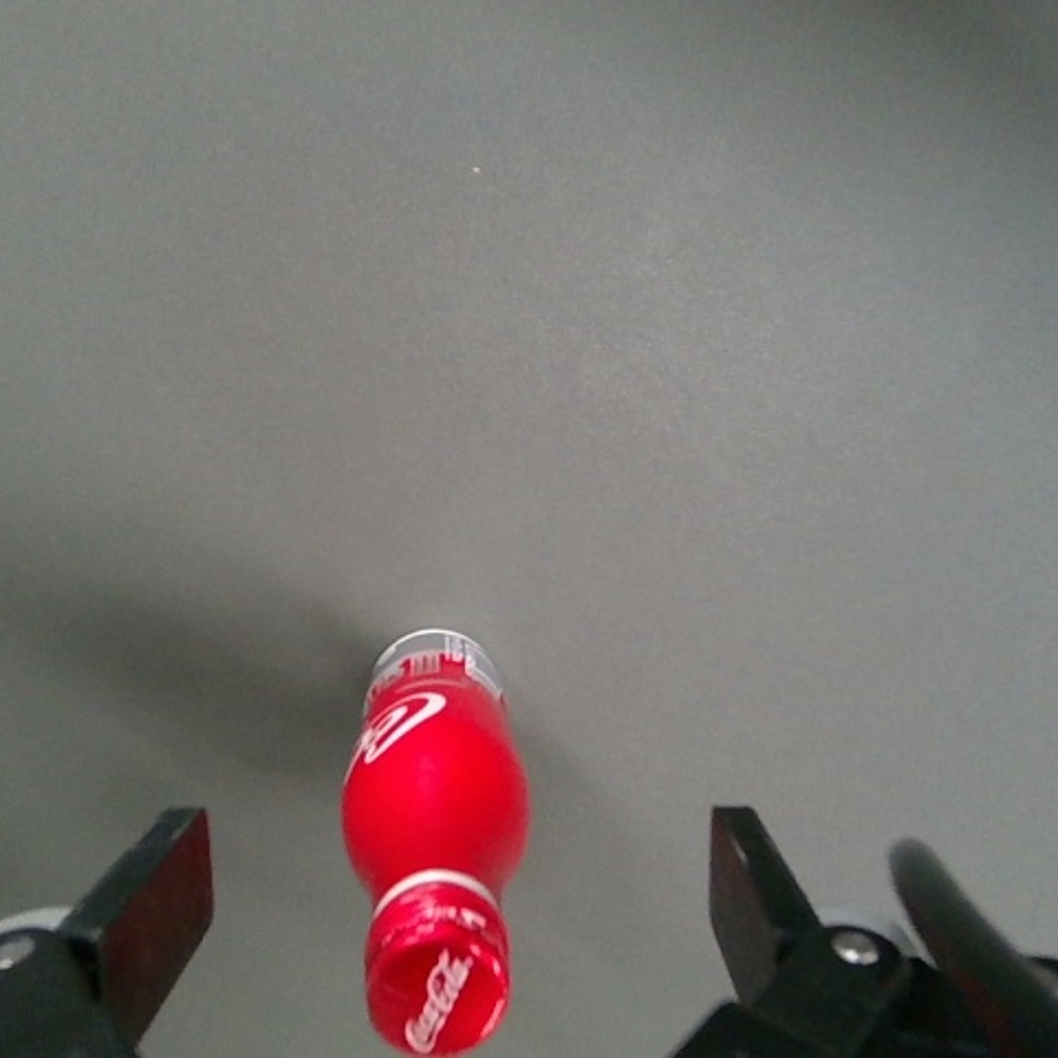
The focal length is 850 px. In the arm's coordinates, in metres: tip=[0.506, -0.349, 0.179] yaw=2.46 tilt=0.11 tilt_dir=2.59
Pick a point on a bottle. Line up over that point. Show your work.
Bottle: pixel (433, 796)
Where the gripper would land: (438, 702)
Offset right in the image ≈ -0.003 m
Offset up in the image ≈ -0.013 m
Image right, in the arm's axes = (cos(yaw), sin(yaw)) = (cos(2.46), sin(2.46)) = (-0.777, 0.630)
Image up, in the arm's axes = (-sin(yaw), cos(yaw)) = (-0.630, -0.777)
Move = offset right × image right + offset up × image up = -0.003 × (-0.777, 0.630) + (-0.013) × (-0.630, -0.777) = (0.011, 0.008) m
Goal = tip + move = (0.506, -0.349) + (0.011, 0.008) = (0.517, -0.341) m
Distance to move = √(0.011² + 0.008²) = 0.014 m
Lined up before moving (within 0.02 m)? 0.014 < 0.02, so yes
